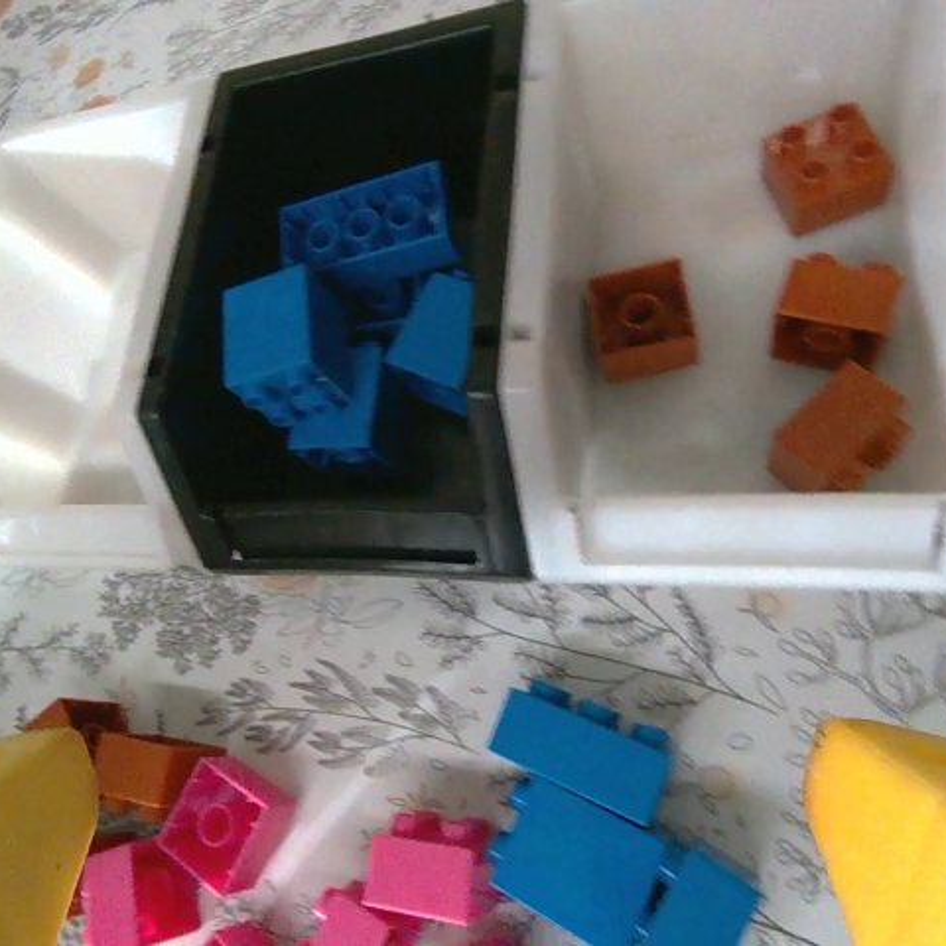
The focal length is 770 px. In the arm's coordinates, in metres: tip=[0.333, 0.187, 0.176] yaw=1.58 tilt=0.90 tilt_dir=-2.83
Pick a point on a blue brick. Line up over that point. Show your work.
Blue brick: pixel (578, 747)
Spot straight below the gripper: (623, 781)
Offset right in the image ~ -0.011 m
Offset up in the image ~ 0.009 m
Image right, in the arm's axes = (cos(yaw), sin(yaw)) = (cos(1.58), sin(1.58)) = (-0.009, 1.000)
Image up, in the arm's axes = (-sin(yaw), cos(yaw)) = (-1.000, -0.009)
Move = offset right * image right + offset up * image up = -0.011 * (-0.009, 1.000) + 0.009 * (-1.000, -0.009) = (-0.009, -0.011) m
Goal = tip + move = (0.333, 0.187) + (-0.009, -0.011) = (0.324, 0.176) m
Length of the move = sqrt((-0.009)**2 + (-0.011)**2) = 0.014 m
Lined up before moving (within 0.02 m)? 0.014 < 0.02, so yes
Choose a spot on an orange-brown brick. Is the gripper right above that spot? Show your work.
Orange-brown brick: pixel (826, 162)
Spot straight below the gripper: (623, 781)
Offset right in the image ~ 0.088 m
Offset up in the image ~ 0.186 m
Image right, in the arm's axes = (cos(yaw), sin(yaw)) = (cos(1.58), sin(1.58)) = (-0.009, 1.000)
Image up, in the arm's axes = (-sin(yaw), cos(yaw)) = (-1.000, -0.009)
Move = offset right * image right + offset up * image up = 0.088 * (-0.009, 1.000) + 0.186 * (-1.000, -0.009) = (-0.187, 0.086) m
Goal = tip + move = (0.333, 0.187) + (-0.187, 0.086) = (0.146, 0.273) m
Length of the move = sqrt((-0.187)**2 + 0.086**2) = 0.206 m
Lined up (within 0.02 m)? 0.206 >= 0.02, so no
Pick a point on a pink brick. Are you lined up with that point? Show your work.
Pink brick: pixel (227, 822)
Spot straight below the gripper: (623, 781)
Offset right in the image ~ -0.131 m
Offset up in the image ~ -0.010 m
Image right, in the arm's axes = (cos(yaw), sin(yaw)) = (cos(1.58), sin(1.58)) = (-0.009, 1.000)
Image up, in the arm's axes = (-sin(yaw), cos(yaw)) = (-1.000, -0.009)
Move = offset right * image right + offset up * image up = -0.131 * (-0.009, 1.000) + (-0.010) * (-1.000, -0.009) = (0.011, -0.131) m
Goal = tip + move = (0.333, 0.187) + (0.011, -0.131) = (0.344, 0.056) m
Length of the move = sqrt(0.011**2 + (-0.131)**2) = 0.131 m
Lined up (within 0.02 m)? 0.131 >= 0.02, so no
